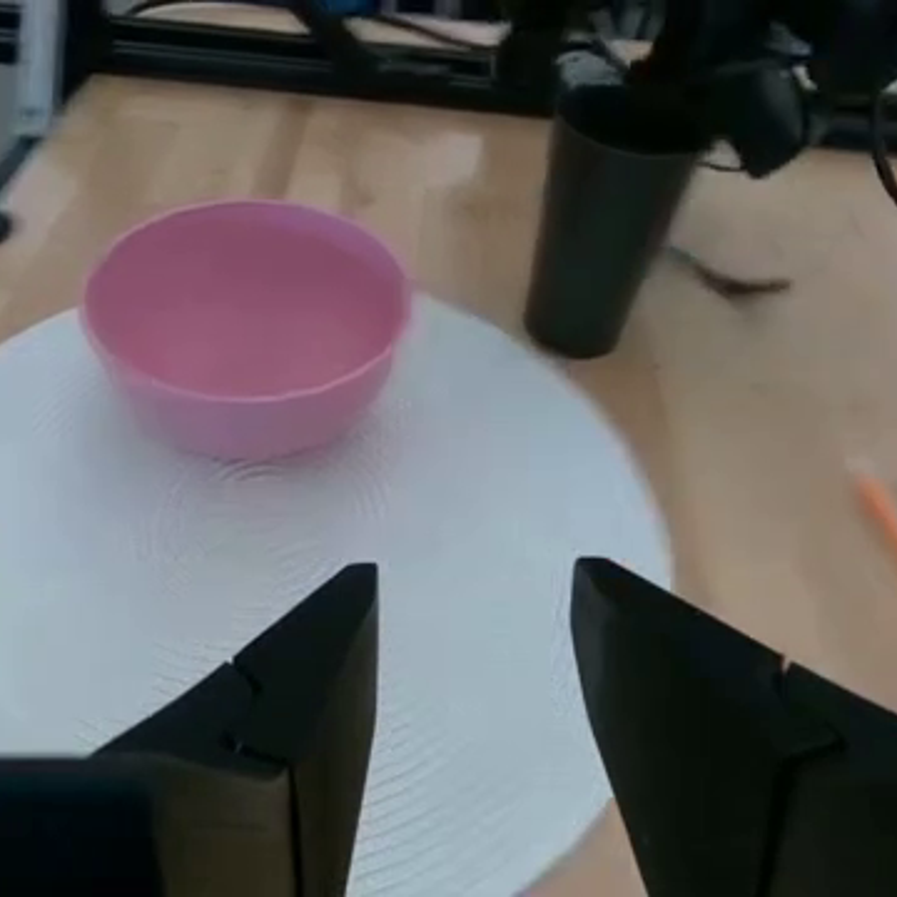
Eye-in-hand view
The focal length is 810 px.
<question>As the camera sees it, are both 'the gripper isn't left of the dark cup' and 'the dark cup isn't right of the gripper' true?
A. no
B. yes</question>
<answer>A</answer>
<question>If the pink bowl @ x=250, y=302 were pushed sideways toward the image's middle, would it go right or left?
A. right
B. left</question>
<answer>A</answer>
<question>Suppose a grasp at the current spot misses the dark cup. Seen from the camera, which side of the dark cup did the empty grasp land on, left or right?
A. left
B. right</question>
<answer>A</answer>
